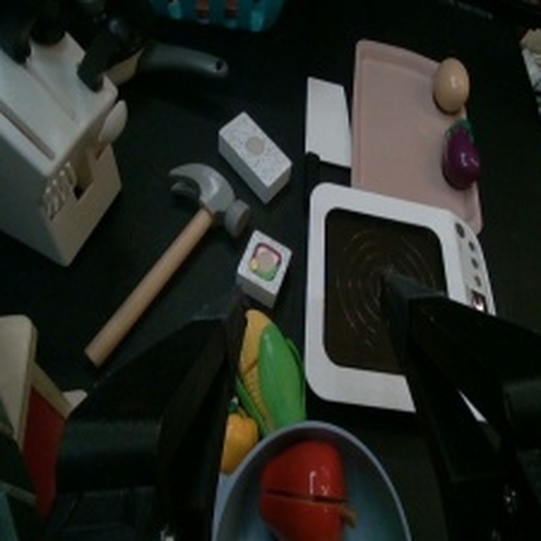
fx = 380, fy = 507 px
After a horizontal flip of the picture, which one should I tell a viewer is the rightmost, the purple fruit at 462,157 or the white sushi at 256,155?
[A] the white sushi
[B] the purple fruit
A
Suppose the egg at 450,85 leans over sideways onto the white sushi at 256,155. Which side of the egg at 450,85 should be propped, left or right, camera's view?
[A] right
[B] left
B
